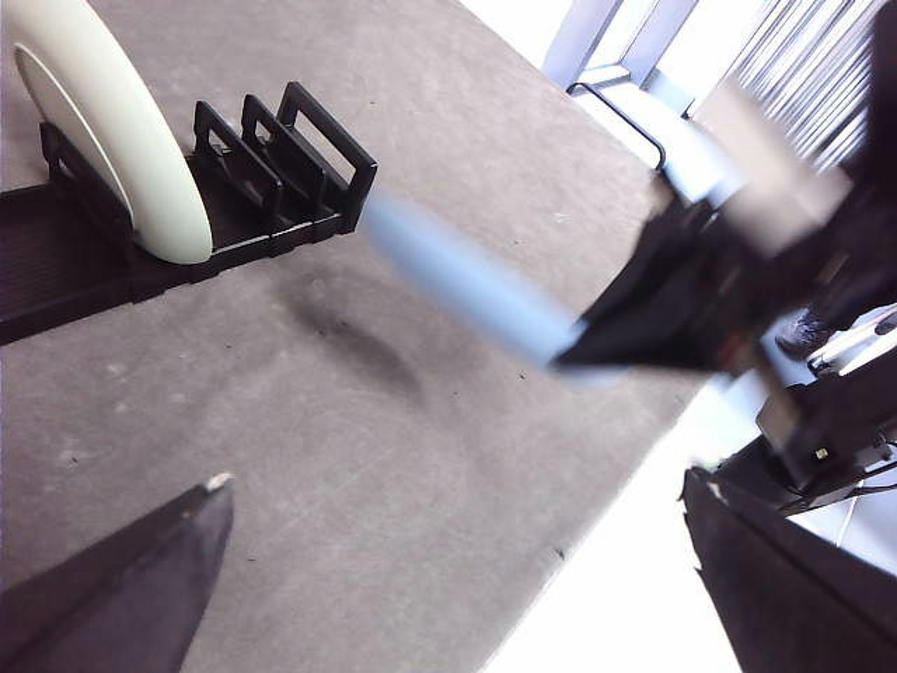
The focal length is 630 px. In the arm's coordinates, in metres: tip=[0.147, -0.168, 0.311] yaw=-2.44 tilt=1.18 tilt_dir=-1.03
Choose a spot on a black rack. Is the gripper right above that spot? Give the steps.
Black rack: pixel (275, 196)
Spot straight below the gripper: below the image
Gap right in the image ≈ -0.078 m
Gap up in the image ≈ 0.371 m
Image right, in the arm's axes = (cos(yaw), sin(yaw)) = (cos(-2.44), sin(-2.44)) = (-0.764, -0.645)
Image up, in the arm's axes = (-sin(yaw), cos(yaw)) = (0.645, -0.764)
Move = gap right · image right + gap up · image up = -0.078 · (-0.764, -0.645) + 0.371 · (0.645, -0.764) = (0.299, -0.233) m
New position = tip + move = (0.147, -0.168) + (0.299, -0.233) = (0.446, -0.401) m
Distance to move = √(0.299² + (-0.233)²) = 0.379 m
Lined up (within 0.02 m)? 0.379 ≥ 0.02, so no
